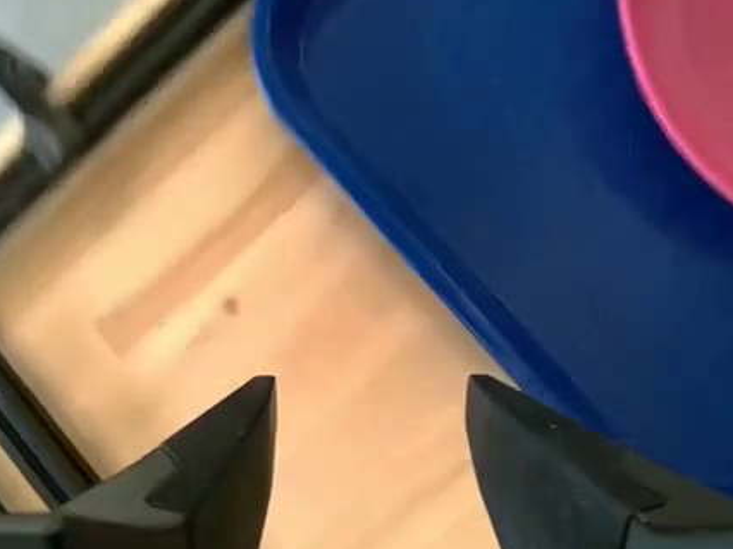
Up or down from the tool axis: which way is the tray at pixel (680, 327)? down
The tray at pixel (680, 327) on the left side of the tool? no
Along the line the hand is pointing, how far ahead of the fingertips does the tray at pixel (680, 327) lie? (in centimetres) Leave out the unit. 14.4
